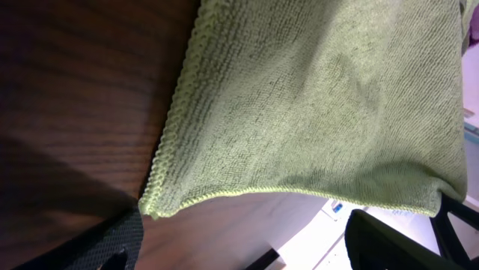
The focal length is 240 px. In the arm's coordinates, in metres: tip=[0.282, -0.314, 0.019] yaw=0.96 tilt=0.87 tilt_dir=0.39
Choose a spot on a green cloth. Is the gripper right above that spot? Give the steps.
Green cloth: at (316, 109)
Where the gripper would land: (199, 181)
Offset right in the image ≈ 0.081 m
Offset up in the image ≈ -0.006 m (measured in the arm's xy plane; from this camera angle, the point appears above the landing spot)
Image right, in the arm's axes = (cos(yaw), sin(yaw)) = (cos(0.96), sin(0.96)) = (0.574, 0.819)
Image up, in the arm's axes = (-sin(yaw), cos(yaw)) = (-0.819, 0.574)
Move = offset right × image right + offset up × image up = 0.081 × (0.574, 0.819) + (-0.006) × (-0.819, 0.574) = (0.051, 0.063) m
Goal = tip + move = (0.282, -0.314) + (0.051, 0.063) = (0.333, -0.251) m
Length of the move = √(0.051² + 0.063²) = 0.081 m
Lined up (within 0.02 m)? 0.081 ≥ 0.02, so no
